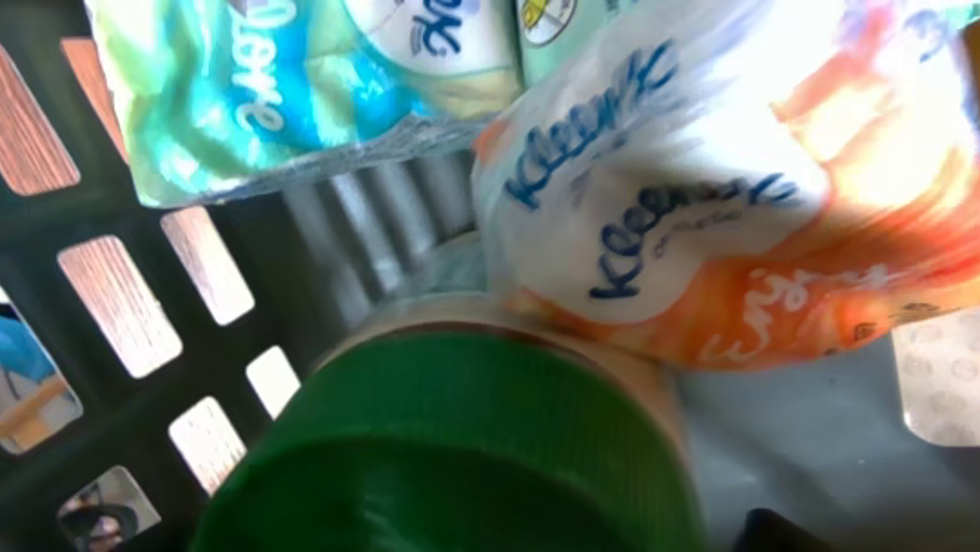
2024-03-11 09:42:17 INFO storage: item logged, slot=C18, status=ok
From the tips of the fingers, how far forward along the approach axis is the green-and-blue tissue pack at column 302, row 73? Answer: ~0.037 metres.
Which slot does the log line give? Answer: C18
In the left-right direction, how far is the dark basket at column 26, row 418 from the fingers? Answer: Left by 0.070 metres.
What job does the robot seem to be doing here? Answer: It seems to be putting items into a basket or taking them out.
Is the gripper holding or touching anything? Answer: It may be holding the green-capped item close to the camera, but its grip can't be seen clearly.
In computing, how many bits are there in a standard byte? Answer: Eight
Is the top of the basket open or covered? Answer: Open
